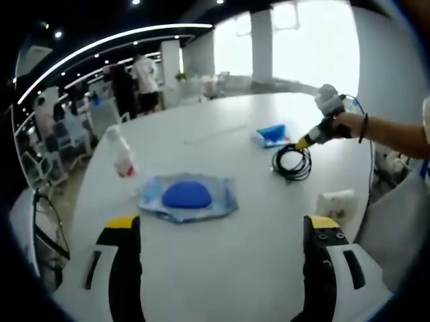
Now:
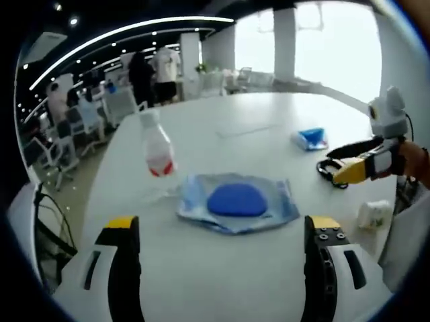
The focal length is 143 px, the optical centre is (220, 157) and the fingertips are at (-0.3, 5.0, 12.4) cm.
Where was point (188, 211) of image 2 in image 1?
[146, 204]
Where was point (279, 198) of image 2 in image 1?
[223, 192]
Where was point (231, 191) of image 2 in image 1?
[182, 188]
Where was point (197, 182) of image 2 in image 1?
[156, 182]
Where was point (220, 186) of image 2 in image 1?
[173, 184]
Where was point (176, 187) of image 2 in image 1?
[139, 186]
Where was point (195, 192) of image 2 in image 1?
[153, 190]
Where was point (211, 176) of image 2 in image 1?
[167, 176]
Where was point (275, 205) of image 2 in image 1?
[218, 199]
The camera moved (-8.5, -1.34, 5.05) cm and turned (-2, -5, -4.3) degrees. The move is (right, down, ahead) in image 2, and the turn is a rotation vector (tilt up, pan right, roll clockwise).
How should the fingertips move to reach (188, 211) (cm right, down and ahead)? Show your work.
Match in image 1: (146, 204)
Lens distortion: too large to triangulate
Depth ≈ 23.1 cm
Right of the camera ≈ -5.6 cm
Down from the camera ≈ 9.4 cm
Offset = (right, down, depth) − fingertips = (-5.6, 9.4, 23.1) − (-0.3, 5.0, 12.4) = (-5.3, 4.4, 10.7) cm
Would the fingertips close on that exact spot? no
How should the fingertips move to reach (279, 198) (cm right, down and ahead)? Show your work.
Match in image 1: (223, 192)
Lens distortion: too large to triangulate
Depth ≈ 24.6 cm
Right of the camera ≈ 11.2 cm
Down from the camera ≈ 7.7 cm
Offset = (right, down, depth) − fingertips = (11.2, 7.7, 24.6) − (-0.3, 5.0, 12.4) = (11.5, 2.7, 12.2) cm
Would the fingertips close on that exact spot? no
